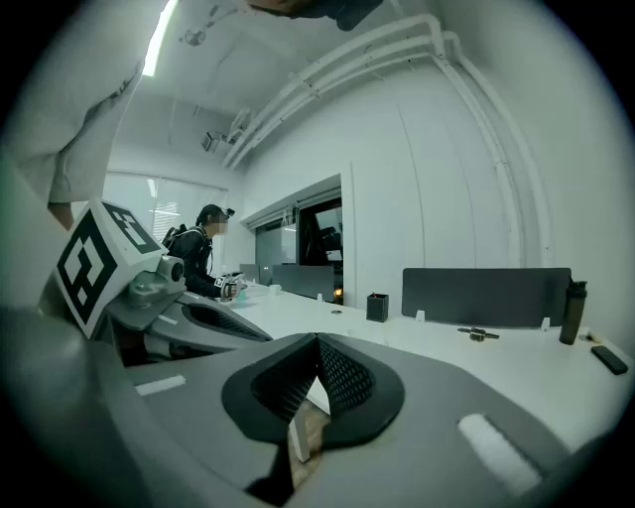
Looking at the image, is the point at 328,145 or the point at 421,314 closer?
the point at 421,314

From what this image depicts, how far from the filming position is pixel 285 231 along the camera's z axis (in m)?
2.103

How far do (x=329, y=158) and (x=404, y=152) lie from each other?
679 millimetres

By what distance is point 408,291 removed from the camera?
62.5 centimetres

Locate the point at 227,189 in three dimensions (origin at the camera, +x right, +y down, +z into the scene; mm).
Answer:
(-1673, -1252, 2398)

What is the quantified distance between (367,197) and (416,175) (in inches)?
14.44

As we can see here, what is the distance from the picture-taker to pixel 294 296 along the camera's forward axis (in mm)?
1186

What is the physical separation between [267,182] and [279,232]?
794 millimetres

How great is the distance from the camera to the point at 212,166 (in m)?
2.153

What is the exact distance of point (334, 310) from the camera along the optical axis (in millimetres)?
842

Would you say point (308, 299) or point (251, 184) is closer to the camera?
point (308, 299)

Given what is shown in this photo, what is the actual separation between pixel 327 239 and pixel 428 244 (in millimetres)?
1222

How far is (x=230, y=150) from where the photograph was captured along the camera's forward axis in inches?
76.91

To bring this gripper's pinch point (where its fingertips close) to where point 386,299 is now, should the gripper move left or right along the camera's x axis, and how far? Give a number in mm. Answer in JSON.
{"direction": "right", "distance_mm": 327}

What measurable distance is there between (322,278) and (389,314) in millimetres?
506

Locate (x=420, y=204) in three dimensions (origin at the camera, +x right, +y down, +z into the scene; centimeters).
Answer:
(62.9, -31.8, 79.2)

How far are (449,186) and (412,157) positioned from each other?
1.053 feet

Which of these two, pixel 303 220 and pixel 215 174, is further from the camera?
pixel 215 174

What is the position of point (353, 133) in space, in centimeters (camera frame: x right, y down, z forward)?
(31.7, -109.2, 109.1)

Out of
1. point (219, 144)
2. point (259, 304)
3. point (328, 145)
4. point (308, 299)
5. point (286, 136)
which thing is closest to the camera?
point (259, 304)

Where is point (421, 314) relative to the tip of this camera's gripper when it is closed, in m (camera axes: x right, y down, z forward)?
(0.471, 0.206, 0.465)

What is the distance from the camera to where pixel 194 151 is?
1871 millimetres

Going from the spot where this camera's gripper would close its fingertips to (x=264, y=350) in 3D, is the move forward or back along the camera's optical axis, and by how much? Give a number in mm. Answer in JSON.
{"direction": "back", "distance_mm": 30}

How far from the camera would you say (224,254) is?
238.4cm

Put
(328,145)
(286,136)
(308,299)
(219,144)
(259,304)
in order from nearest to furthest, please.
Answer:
(259,304)
(308,299)
(328,145)
(286,136)
(219,144)

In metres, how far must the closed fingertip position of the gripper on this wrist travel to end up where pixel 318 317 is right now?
0.667

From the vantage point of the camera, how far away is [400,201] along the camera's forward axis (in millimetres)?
872
